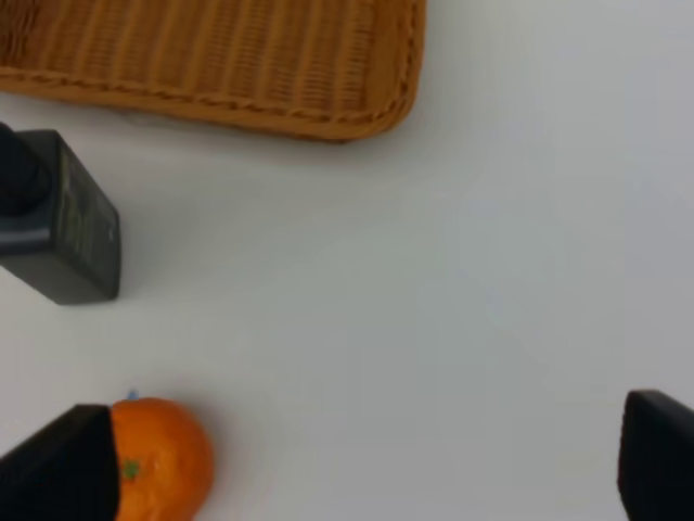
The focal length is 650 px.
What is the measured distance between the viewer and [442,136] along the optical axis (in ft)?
1.486

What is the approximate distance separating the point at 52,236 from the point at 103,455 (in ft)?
0.735

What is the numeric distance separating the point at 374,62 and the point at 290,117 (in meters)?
0.098

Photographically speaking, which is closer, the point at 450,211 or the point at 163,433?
the point at 163,433

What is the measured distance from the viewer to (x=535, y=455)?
1.251 feet

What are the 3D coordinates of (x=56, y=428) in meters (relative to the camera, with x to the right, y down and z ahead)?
(-0.047, 0.026, 0.106)

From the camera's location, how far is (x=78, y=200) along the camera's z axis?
1.122 ft

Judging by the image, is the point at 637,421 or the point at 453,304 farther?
the point at 453,304

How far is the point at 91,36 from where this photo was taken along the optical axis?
1.496 ft

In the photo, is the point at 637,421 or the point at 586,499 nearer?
the point at 637,421

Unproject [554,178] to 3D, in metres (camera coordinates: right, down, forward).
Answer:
(0.140, -0.059, 0.445)

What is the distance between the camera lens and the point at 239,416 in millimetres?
380

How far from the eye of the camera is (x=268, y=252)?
417 mm

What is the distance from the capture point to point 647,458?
0.357 feet

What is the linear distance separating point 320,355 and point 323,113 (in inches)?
5.65

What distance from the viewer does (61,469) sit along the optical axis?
3.91 inches

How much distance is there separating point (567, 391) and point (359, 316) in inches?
5.21
